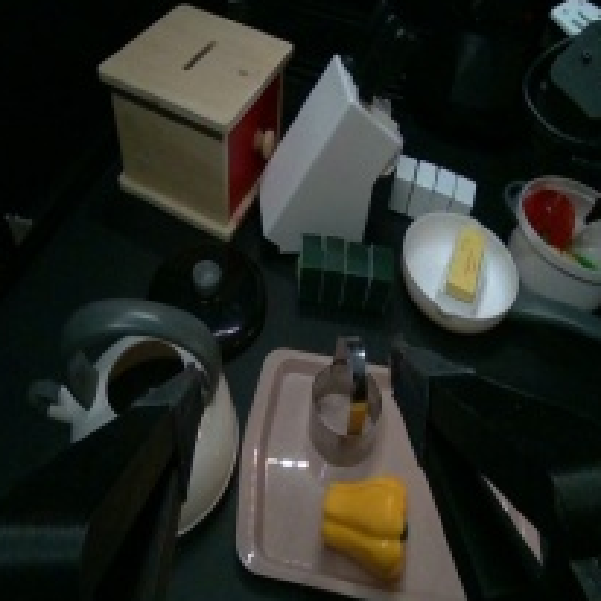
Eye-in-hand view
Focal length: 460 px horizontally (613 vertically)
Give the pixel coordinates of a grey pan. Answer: (465, 307)
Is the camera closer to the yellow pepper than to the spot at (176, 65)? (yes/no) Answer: yes
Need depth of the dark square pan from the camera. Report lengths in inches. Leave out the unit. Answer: not in this picture
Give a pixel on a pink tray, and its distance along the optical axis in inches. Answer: (281, 485), 13.1 inches
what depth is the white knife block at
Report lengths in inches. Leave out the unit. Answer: 15.6
